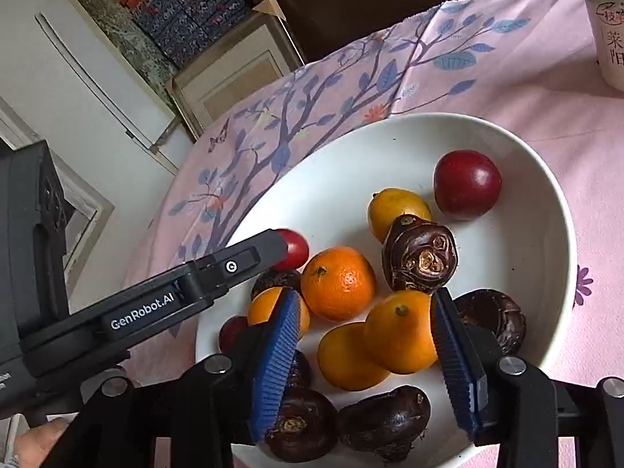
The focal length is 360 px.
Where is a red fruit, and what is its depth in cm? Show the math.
Location: (468, 180)
Edges: (467, 150), (467, 219)
Apparent size = 219 - 150 = 69 px
Real size ≈ 3.9 cm
Distance = focal length × real size / apparent size = 360 × 3.9 / 69 = 20.3 cm
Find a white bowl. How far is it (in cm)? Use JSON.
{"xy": [520, 249], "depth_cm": 17.9}
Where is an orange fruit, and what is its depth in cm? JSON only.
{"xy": [397, 333], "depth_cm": 14.2}
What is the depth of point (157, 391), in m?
0.070
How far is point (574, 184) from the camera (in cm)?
19.2
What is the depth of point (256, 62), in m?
1.141
